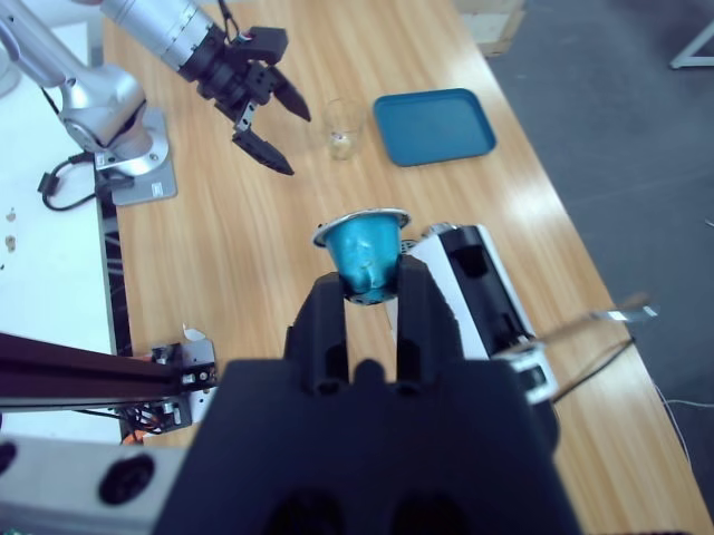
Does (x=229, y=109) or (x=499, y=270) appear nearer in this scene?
(x=499, y=270)

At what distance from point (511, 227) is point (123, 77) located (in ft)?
2.177

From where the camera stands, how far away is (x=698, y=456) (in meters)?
1.303

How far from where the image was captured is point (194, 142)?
59.4 centimetres

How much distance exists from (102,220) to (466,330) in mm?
586

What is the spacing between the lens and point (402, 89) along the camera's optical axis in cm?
69.5

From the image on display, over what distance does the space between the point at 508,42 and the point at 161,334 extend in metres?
2.245

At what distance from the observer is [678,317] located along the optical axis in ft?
4.892

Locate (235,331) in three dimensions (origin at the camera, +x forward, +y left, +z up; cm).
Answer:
(50.1, 19.7, -7.3)

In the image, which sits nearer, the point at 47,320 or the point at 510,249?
the point at 47,320

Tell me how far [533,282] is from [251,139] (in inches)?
20.16

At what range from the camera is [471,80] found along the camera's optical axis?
2.391ft

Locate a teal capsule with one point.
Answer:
[365,253]

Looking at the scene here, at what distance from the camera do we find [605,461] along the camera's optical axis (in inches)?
20.28

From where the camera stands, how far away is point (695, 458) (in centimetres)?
129.8

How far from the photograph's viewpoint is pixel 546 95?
1824mm

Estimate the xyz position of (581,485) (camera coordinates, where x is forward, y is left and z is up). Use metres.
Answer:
(0.500, -0.329, -0.309)

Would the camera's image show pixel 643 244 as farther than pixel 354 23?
Yes
